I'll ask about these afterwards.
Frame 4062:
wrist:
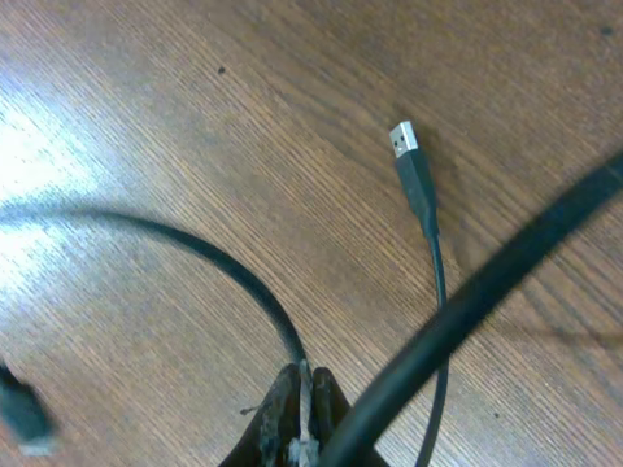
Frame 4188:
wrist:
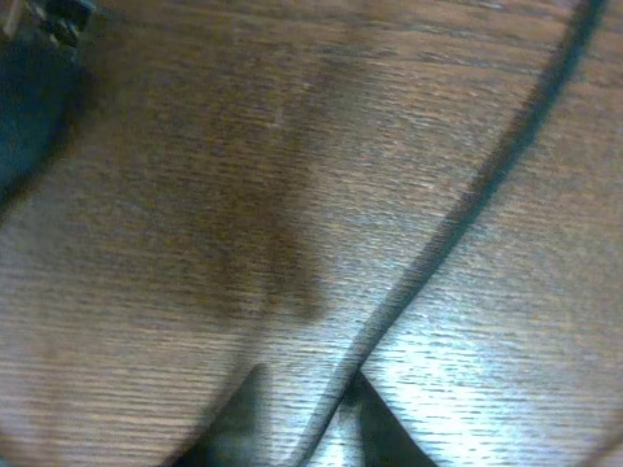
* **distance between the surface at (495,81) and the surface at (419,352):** 73 mm.
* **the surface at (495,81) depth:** 103 mm.
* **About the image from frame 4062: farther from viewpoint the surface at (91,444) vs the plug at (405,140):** The surface at (91,444).
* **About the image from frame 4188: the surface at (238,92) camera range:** 97 mm.
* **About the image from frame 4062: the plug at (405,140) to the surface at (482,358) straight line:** 103 mm.
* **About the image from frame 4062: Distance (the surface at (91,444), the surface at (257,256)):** 136 mm.
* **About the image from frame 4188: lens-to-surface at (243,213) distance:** 103 mm.
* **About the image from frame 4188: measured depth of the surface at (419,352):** 117 mm.
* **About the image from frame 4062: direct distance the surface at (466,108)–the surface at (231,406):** 178 mm.
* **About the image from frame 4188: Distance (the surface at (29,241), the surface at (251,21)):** 74 mm.
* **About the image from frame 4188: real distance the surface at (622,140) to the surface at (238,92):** 100 mm.
